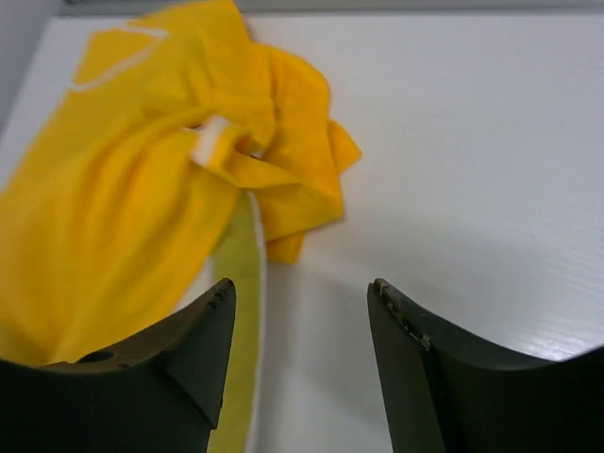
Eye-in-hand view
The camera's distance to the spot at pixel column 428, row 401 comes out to 78 millimetres.
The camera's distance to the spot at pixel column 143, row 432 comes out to 64 millimetres.
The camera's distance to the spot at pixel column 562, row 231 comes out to 219 millimetres.
